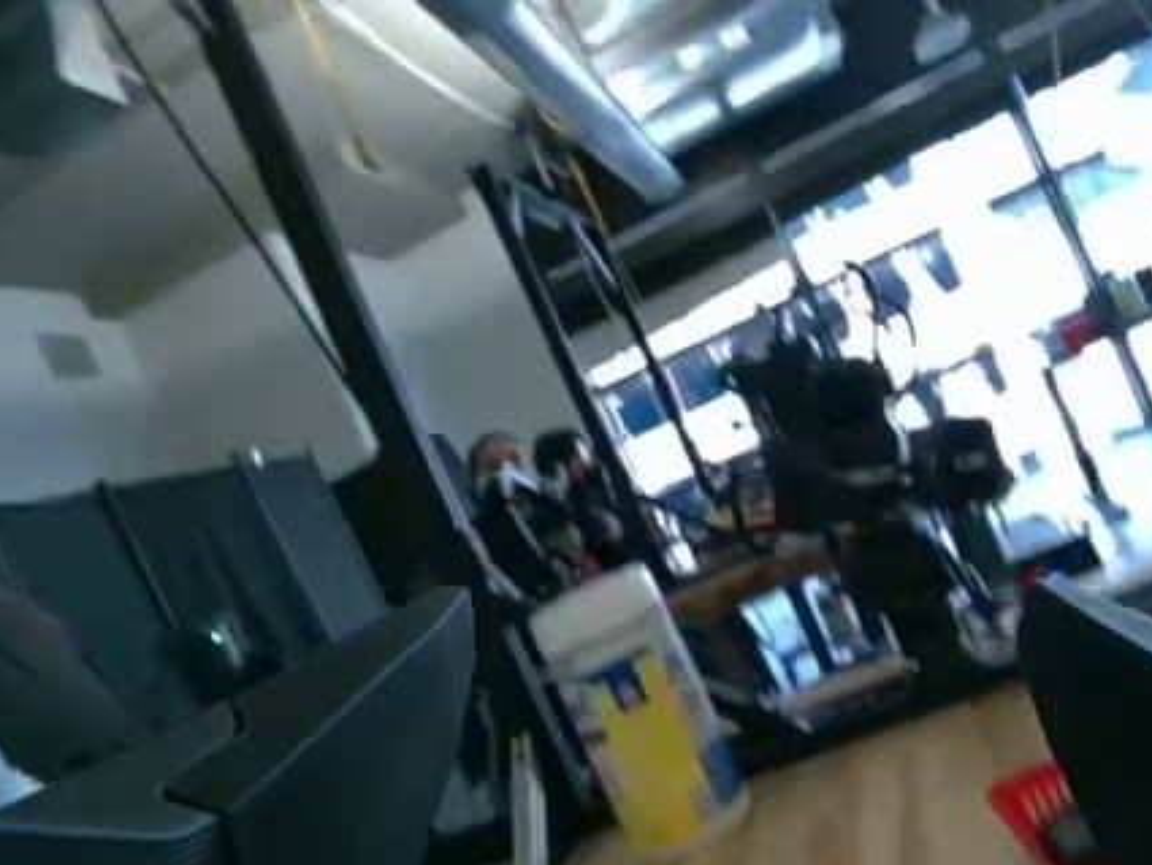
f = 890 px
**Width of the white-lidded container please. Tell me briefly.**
Looks like 10.1 cm.

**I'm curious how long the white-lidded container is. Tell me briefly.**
Approximately 21.5 cm.

